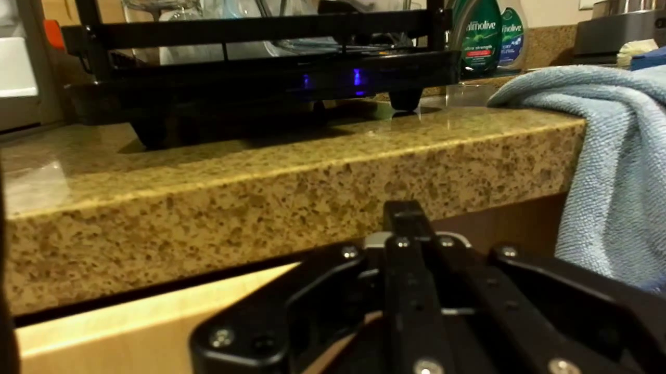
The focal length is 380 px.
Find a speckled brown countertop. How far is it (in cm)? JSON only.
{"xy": [234, 218], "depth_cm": 16.2}
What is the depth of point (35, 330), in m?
0.137
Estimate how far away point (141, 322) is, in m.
0.137
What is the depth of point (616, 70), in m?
0.231
